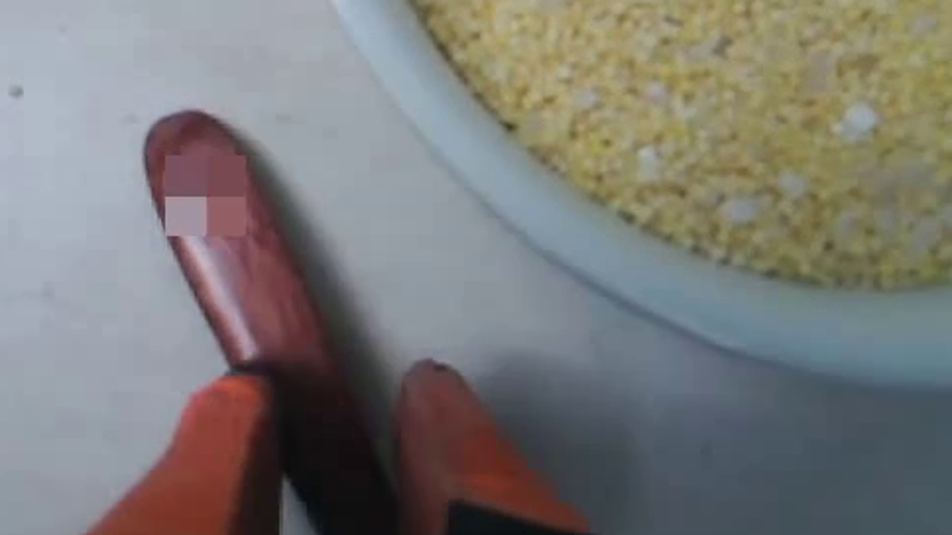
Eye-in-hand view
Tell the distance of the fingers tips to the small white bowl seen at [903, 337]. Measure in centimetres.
6.2 cm
